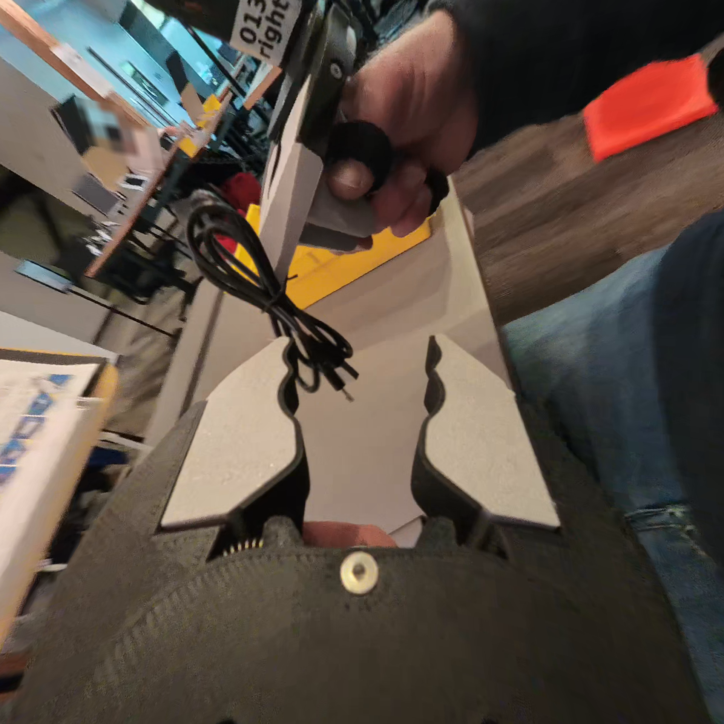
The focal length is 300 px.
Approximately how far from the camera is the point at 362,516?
0.276 metres

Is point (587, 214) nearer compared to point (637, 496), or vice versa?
point (637, 496)

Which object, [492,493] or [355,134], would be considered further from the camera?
[355,134]

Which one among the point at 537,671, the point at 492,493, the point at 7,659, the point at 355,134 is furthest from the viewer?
the point at 7,659

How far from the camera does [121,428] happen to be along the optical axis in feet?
10.183

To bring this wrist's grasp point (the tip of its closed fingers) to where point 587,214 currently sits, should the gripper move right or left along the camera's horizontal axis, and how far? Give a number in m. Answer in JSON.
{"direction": "right", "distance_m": 0.743}

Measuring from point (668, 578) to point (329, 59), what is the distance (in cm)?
32.5

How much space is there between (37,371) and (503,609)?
1.824 feet

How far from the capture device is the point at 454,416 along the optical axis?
84 mm

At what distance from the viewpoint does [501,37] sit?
172 millimetres

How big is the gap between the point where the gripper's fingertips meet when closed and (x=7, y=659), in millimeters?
2848

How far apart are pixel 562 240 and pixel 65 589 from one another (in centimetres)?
128.7

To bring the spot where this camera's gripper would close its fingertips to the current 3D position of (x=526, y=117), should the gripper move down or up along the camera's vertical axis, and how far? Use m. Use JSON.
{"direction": "up", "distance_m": 0.156}

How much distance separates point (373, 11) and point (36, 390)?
433.1 centimetres

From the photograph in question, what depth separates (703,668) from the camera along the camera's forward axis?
0.154m

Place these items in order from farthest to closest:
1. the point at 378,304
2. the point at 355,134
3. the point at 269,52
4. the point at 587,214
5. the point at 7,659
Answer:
the point at 7,659
the point at 587,214
the point at 378,304
the point at 269,52
the point at 355,134

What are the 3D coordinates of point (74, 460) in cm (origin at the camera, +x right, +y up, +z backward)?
(-32.7, -11.2, -34.5)

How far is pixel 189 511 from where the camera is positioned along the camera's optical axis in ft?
0.202

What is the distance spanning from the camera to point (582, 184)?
3.483ft

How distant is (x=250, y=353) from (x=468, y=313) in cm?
38.7

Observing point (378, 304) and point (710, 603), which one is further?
point (378, 304)

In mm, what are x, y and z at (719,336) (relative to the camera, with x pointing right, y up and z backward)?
(208, 15, -177)

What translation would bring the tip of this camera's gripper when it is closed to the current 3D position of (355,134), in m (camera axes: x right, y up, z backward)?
(-0.004, 0.104, -0.009)

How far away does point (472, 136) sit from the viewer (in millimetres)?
206

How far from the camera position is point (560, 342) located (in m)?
0.281

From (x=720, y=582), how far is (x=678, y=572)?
0.017 meters

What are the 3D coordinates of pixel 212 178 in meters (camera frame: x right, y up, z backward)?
(-1.549, 1.891, -3.138)
